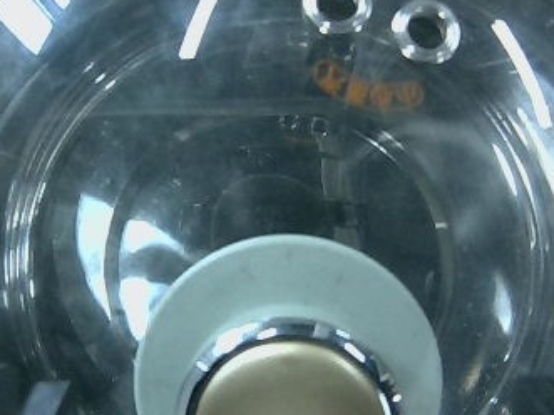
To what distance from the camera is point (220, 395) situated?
0.150 metres

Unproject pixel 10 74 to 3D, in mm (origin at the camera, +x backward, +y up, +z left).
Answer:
(-200, 35, 69)

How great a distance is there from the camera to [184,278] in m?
0.173

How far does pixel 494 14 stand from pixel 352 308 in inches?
3.32

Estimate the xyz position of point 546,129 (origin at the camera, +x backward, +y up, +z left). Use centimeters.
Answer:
(-20.2, 2.0, -6.8)

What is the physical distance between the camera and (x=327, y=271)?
166 millimetres

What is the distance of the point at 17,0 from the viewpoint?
0.192 metres

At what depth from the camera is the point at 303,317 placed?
0.155 meters

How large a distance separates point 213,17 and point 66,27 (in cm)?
3.8

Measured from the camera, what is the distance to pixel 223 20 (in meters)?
0.202

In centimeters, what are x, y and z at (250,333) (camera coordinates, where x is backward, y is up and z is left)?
(-15.2, -2.5, 0.5)

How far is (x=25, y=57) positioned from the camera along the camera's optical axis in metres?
0.199

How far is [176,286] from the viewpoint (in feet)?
0.568

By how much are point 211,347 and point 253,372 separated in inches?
0.43

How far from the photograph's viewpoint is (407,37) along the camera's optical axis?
19.8 cm

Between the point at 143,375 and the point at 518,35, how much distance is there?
122mm

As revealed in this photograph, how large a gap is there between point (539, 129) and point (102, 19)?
0.376ft
